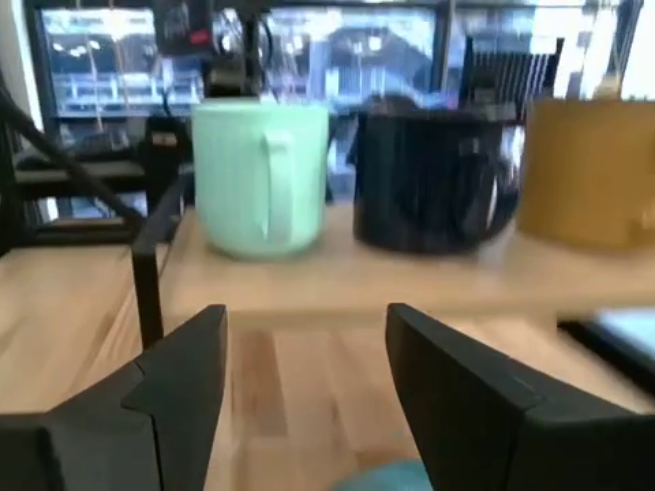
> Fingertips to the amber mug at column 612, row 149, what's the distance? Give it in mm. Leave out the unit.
261
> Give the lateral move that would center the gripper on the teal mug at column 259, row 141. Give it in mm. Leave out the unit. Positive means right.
-16
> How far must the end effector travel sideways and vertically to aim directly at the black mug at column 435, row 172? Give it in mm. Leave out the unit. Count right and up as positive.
(85, 6)
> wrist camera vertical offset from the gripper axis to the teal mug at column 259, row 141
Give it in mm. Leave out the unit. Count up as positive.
25
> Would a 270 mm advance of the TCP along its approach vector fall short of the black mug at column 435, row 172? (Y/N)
N
